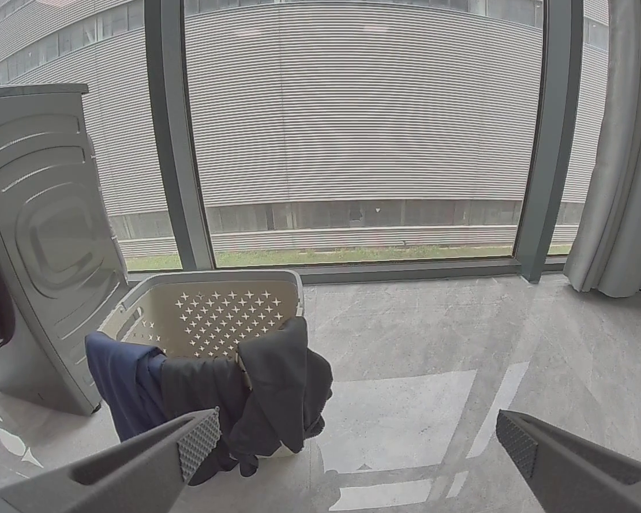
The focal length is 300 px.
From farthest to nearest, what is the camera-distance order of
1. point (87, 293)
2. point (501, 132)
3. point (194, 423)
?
point (501, 132)
point (87, 293)
point (194, 423)

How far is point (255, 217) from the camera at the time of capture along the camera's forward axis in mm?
1240

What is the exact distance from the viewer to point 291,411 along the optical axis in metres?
0.415

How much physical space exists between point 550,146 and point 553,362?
83.8cm

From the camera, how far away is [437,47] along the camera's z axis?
930 mm

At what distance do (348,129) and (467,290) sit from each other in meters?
0.808

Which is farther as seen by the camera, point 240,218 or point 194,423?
point 240,218

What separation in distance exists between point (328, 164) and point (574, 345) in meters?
1.124

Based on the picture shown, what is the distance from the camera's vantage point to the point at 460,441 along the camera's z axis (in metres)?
0.581

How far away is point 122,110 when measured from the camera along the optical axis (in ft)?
3.340

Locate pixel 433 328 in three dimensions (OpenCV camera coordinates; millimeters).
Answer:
(381, 247, 963)

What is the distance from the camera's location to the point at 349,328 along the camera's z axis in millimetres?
1000

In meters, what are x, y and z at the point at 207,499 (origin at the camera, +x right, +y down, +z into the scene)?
(-0.246, 0.499, 0.499)

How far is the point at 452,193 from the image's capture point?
1.183 metres

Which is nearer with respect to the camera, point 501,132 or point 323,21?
point 323,21

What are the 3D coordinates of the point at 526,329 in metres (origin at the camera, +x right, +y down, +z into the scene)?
(0.723, 0.260, 0.898)

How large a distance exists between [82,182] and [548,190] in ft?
5.278

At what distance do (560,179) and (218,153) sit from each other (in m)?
1.368

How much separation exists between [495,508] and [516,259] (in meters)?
1.149

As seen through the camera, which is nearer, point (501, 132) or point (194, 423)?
point (194, 423)

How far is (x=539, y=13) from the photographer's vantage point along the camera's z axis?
2.688 feet

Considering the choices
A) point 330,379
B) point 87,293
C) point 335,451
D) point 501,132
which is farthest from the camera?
point 501,132

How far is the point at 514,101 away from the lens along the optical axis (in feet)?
3.267
